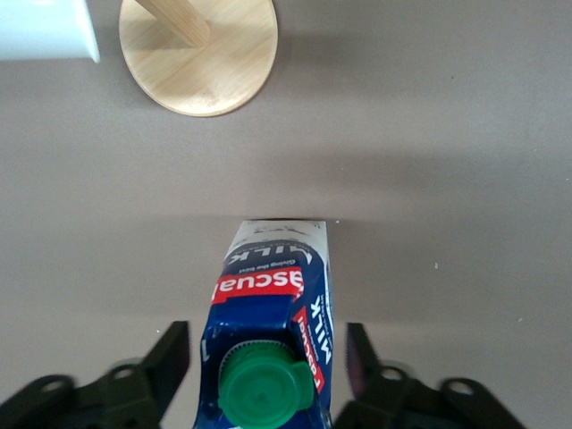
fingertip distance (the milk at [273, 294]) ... 36 mm
